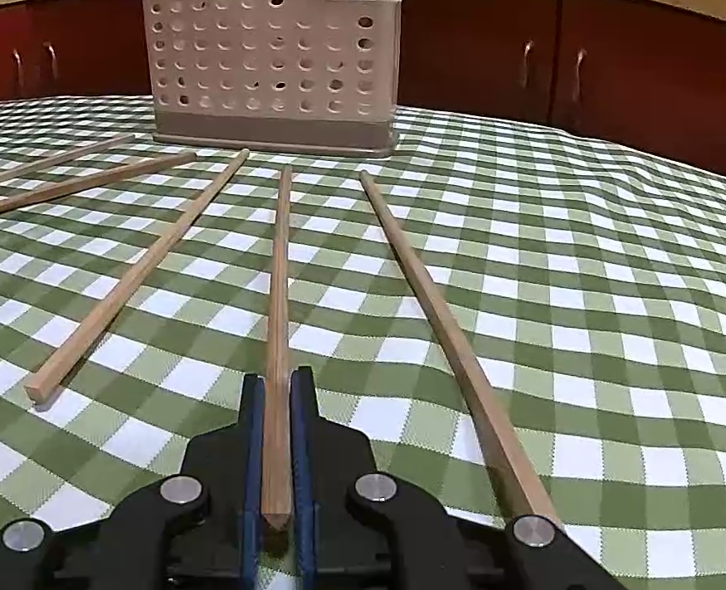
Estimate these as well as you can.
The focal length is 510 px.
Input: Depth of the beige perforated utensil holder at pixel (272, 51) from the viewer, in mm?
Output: 299 millimeters
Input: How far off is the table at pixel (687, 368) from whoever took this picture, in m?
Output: 0.161 meters
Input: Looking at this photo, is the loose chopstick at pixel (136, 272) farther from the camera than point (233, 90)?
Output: no
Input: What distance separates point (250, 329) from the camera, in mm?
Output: 166 millimeters
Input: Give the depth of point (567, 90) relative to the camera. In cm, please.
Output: 58.5 centimeters
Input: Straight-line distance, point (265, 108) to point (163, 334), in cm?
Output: 21.2 centimeters
